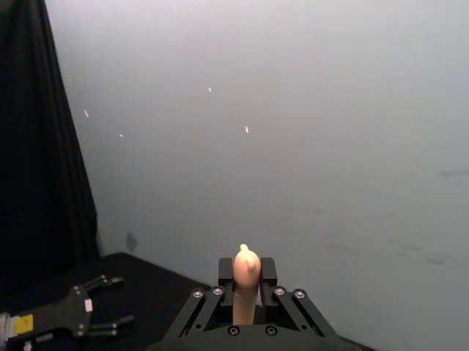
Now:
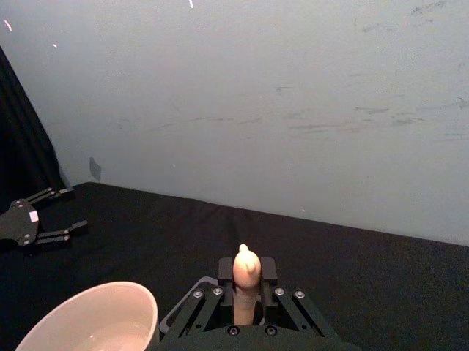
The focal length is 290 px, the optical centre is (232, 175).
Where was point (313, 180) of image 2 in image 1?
[344, 295]
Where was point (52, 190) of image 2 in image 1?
[105, 278]
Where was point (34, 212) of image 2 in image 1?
[89, 301]
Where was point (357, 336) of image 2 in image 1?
out of view
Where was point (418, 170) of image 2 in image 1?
[451, 307]
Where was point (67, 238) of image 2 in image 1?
[115, 332]
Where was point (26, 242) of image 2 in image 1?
[80, 333]
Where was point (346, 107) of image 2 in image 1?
[379, 236]
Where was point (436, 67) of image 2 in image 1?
[463, 219]
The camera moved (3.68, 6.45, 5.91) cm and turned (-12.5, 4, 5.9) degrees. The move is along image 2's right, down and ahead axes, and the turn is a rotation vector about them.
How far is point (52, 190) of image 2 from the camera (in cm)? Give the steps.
In image 1: (105, 278)
Lens distortion: small
Without the rotation = (105, 278) rotated by (12.5, -4, -5.9) degrees = (96, 226)
Parallax in x = 96 − 52 = 44 px
Pixels from centre = 96 − 232 = -136 px
Depth = (focal length × move right − pixels from centre × move ahead) / parallax = (290 × 3.68 − (-136) × 5.91) / 44 = (1067.2 − (-803.76)) / 44 = 1870.96 / 44 = 42.5 cm
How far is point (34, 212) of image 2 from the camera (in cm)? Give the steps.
In image 1: (89, 301)
Lens distortion: small
Without the rotation = (89, 301) rotated by (12.5, -4, -5.9) degrees = (85, 248)
Parallax in x = 85 − 34 = 51 px
Pixels from centre = 85 − 232 = -147 px
Depth = (focal length × move right − pixels from centre × move ahead) / parallax = (290 × 3.68 − (-147) × 5.91) / 51 = (1067.2 − (-868.77)) / 51 = 1935.97 / 51 = 38.0 cm
